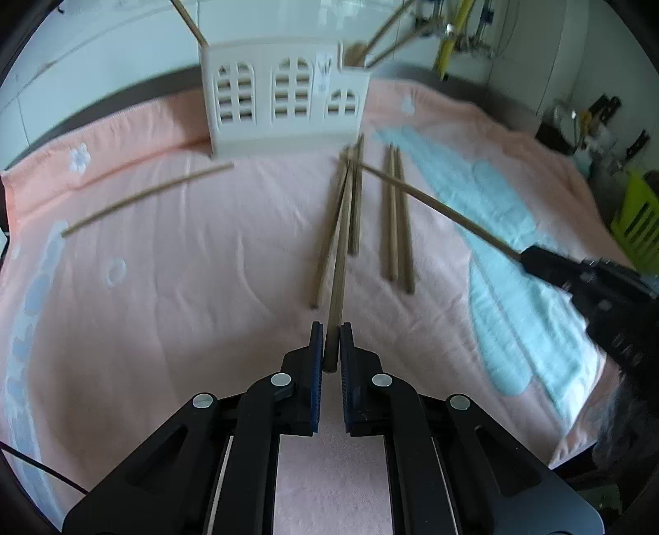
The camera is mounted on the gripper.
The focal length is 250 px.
Q: From where this photo was taken, how far away is the loose chopsticks at (395, 214) (centimetres)? Just the number.
A: 22.2
Q: From where this photo was taken, how far away is point (464, 147) (centimetres)? Just the number.
A: 36.9
Q: From where this photo was taken, how far away is the pink blanket at (185, 287) (centimetres)? Just the number.
A: 15.5
Q: From where this photo was taken, how far away is the single chopstick at (147, 194) (centimetres)? Just the number.
A: 21.4
